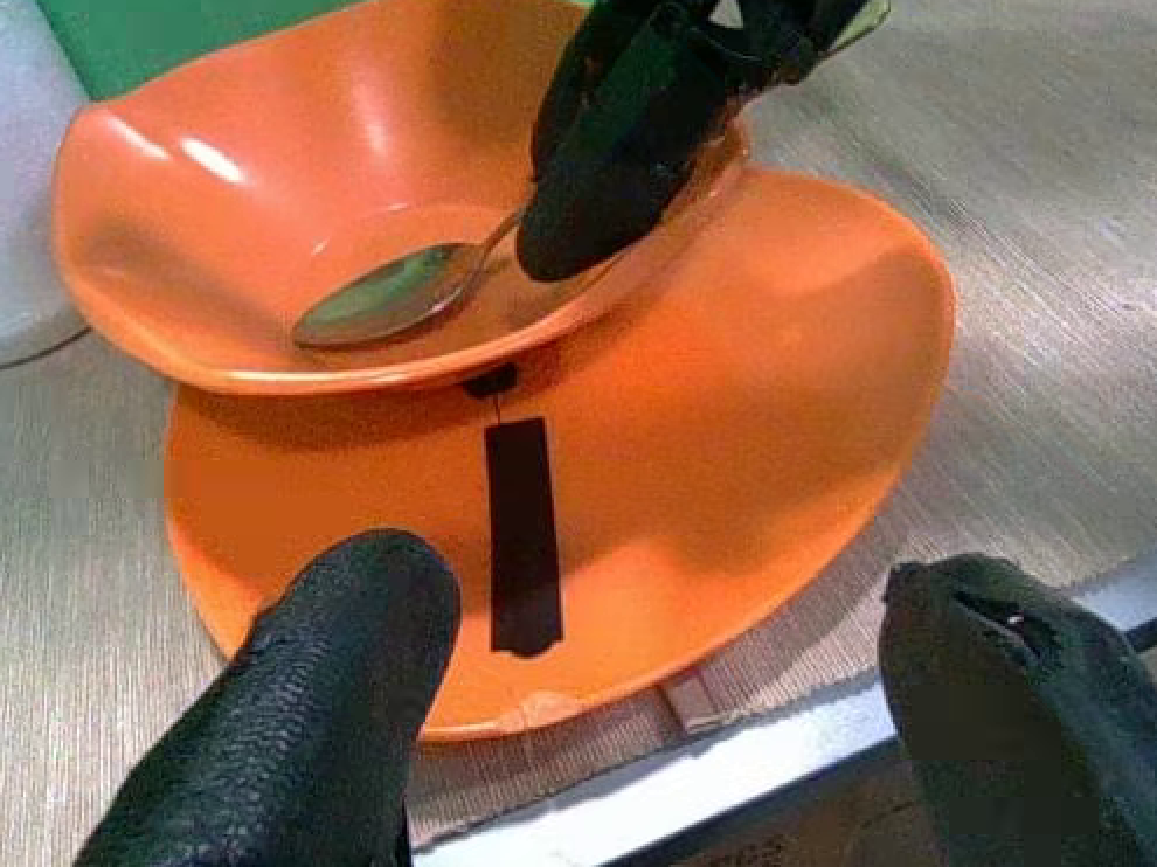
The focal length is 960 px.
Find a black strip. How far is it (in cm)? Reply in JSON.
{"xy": [520, 487], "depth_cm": 25.2}
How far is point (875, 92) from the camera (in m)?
0.36
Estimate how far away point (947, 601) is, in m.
0.09
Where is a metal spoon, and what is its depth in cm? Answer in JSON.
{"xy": [426, 281], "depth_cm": 29.6}
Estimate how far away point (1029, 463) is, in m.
0.24
